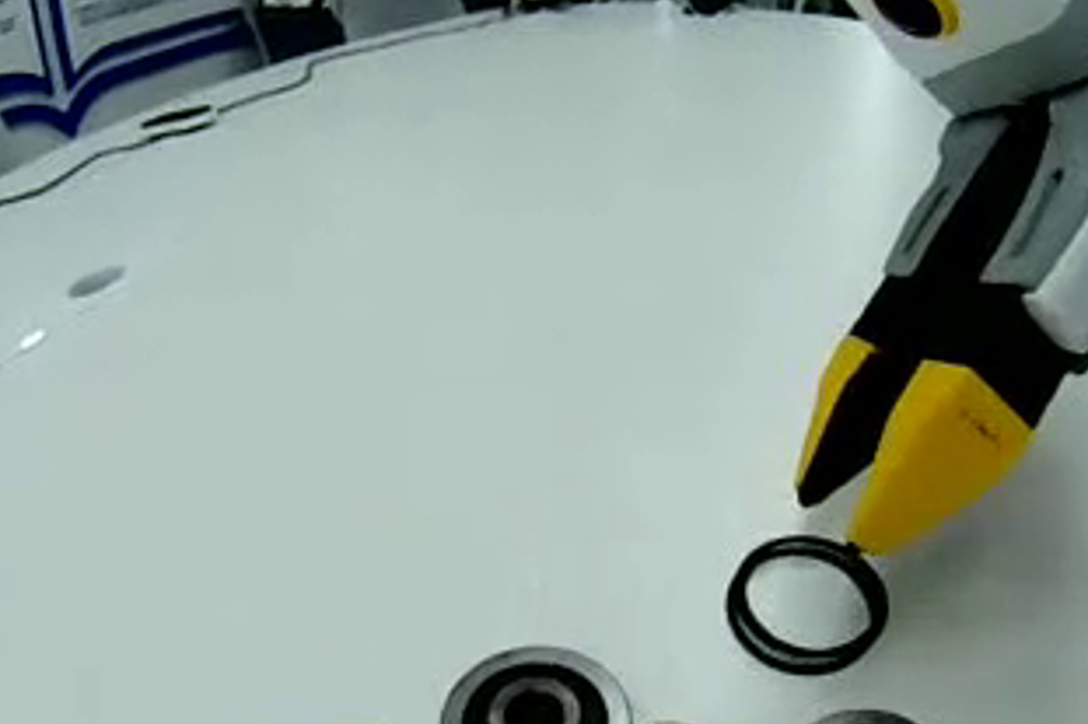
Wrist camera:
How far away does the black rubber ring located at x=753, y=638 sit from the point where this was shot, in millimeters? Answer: 178mm
